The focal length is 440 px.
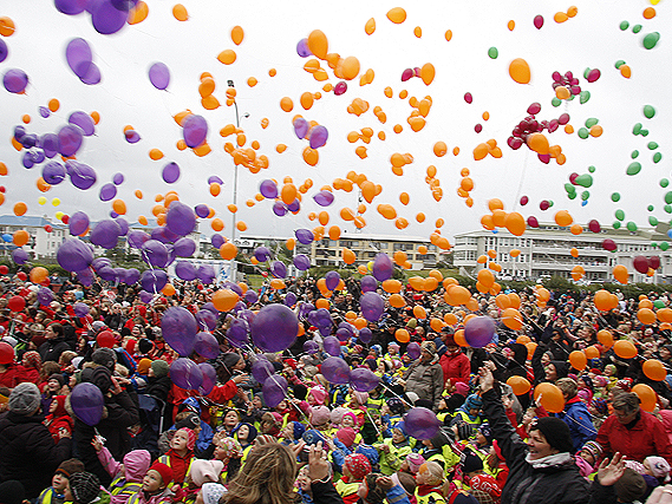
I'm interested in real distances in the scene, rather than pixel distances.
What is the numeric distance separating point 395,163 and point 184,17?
3.32 metres

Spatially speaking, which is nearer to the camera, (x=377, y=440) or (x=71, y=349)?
(x=377, y=440)

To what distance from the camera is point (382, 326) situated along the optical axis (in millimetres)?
8044

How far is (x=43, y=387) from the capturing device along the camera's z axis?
4.11m

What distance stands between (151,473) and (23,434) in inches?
35.7

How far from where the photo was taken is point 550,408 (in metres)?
3.28

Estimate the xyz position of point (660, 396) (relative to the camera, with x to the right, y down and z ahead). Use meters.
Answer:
(3.12, 1.38, 4.13)

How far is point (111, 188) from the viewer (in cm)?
641

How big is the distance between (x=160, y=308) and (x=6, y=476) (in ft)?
16.0

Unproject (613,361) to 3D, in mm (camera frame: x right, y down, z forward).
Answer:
(3433, 1359, 5350)

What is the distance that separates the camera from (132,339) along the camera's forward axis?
5735 millimetres

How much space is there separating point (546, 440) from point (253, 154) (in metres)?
5.34

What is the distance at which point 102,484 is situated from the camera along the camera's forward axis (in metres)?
3.12

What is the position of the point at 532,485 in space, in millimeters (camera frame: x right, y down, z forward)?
(981, 1169, 2178)

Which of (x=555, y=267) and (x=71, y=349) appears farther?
(x=555, y=267)

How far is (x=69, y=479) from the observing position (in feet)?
9.29

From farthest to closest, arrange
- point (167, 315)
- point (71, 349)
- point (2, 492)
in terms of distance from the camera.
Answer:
point (71, 349) → point (167, 315) → point (2, 492)

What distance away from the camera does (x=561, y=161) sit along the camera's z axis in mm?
6314

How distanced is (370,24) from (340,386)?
4.36m

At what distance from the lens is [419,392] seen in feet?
15.8

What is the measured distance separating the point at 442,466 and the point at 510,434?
30.9 inches

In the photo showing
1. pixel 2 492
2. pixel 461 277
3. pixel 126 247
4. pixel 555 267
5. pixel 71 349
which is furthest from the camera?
pixel 555 267
